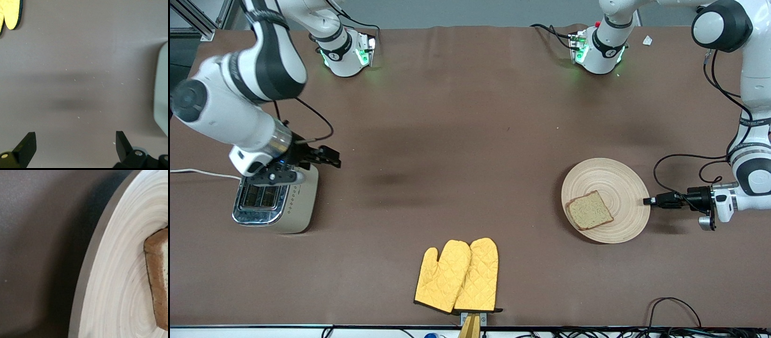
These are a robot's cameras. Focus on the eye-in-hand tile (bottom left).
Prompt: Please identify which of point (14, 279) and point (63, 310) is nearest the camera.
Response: Point (14, 279).

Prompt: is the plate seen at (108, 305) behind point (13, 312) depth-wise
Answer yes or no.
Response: Yes.

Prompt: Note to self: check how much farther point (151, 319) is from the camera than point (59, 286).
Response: About 94mm.

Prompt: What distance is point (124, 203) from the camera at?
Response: About 171mm.

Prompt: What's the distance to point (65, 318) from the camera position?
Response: About 197mm.

